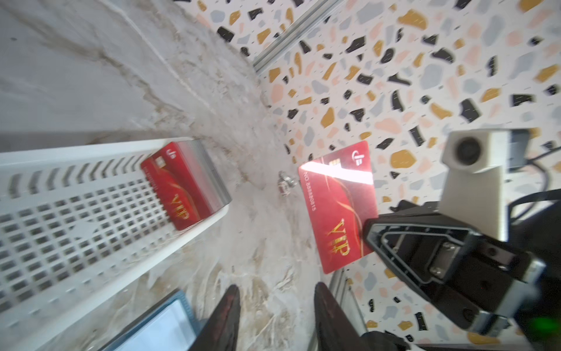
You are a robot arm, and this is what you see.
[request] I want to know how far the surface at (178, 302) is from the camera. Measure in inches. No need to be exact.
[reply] 8 inches
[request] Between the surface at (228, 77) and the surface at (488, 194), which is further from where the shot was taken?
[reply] the surface at (228, 77)
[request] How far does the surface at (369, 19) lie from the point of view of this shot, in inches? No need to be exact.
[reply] 23 inches
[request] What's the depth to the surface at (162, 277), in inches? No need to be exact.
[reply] 8 inches
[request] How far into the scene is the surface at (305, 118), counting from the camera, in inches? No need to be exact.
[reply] 27 inches
